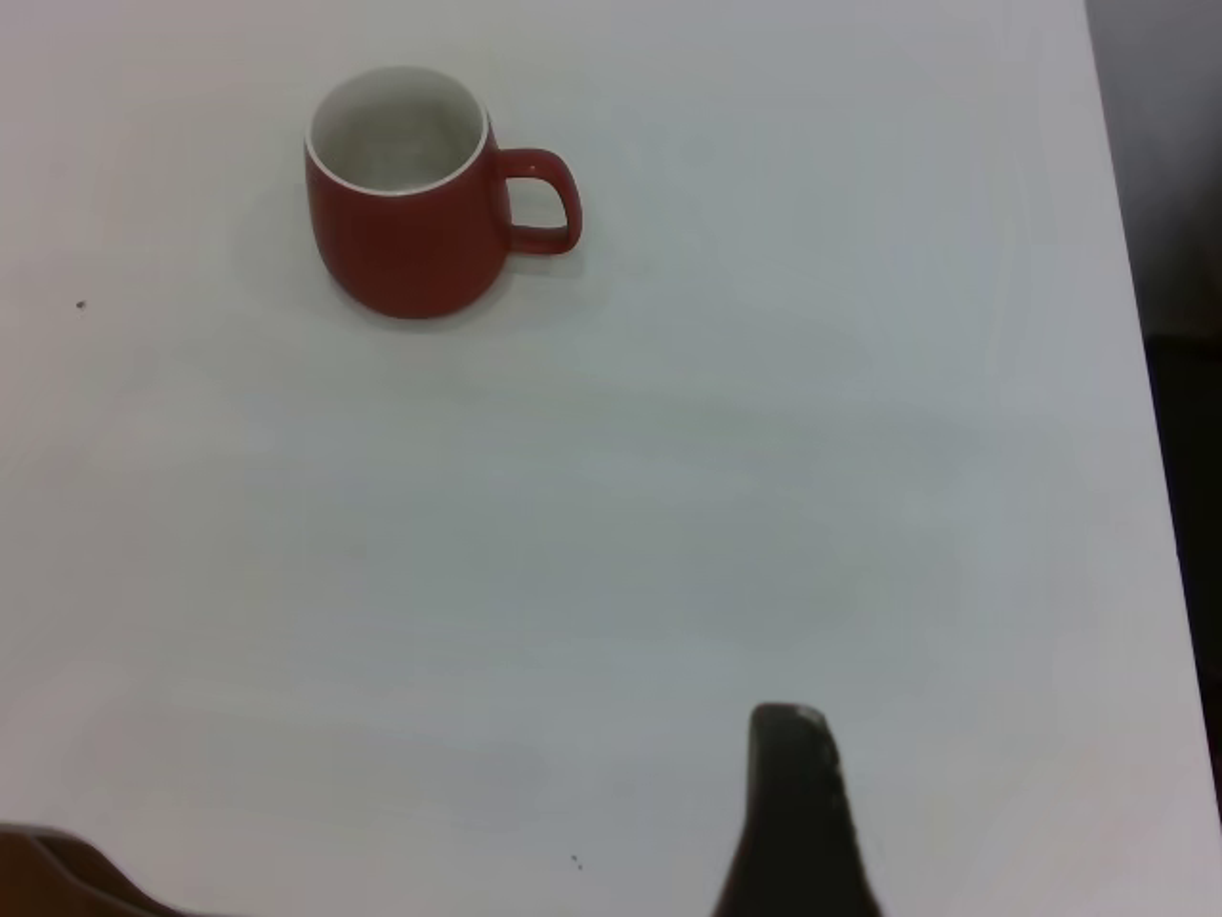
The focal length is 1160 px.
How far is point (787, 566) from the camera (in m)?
0.506
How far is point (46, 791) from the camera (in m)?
0.455
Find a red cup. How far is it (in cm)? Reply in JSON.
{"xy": [417, 234], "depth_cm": 50.9}
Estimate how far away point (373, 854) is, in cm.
44.6
